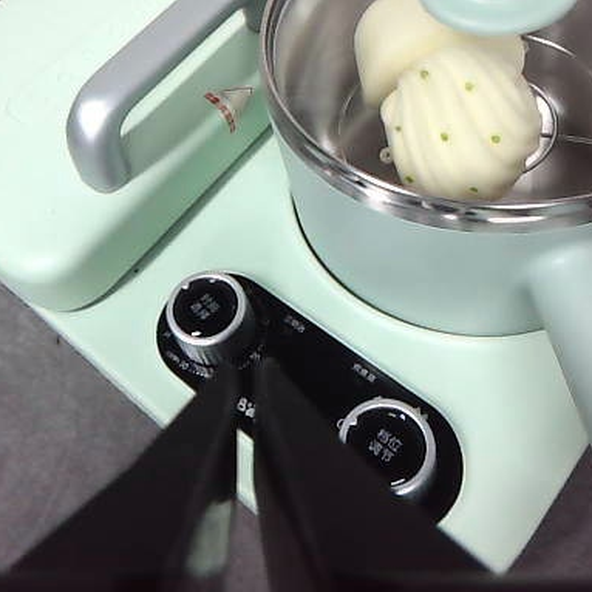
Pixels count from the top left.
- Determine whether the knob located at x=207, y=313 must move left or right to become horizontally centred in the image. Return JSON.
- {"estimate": "right"}
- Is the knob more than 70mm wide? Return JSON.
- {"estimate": false}
